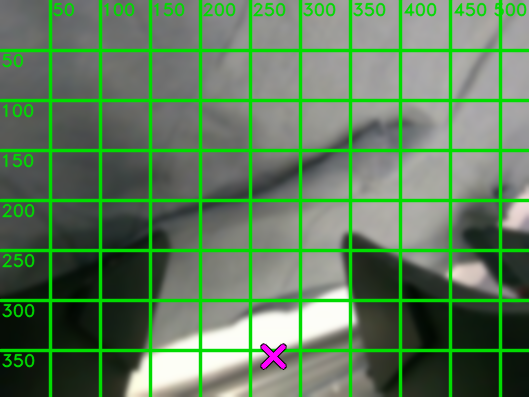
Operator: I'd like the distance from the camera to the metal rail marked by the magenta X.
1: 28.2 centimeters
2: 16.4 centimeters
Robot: 1: 28.2 centimeters
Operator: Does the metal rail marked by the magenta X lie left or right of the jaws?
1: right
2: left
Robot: 1: right
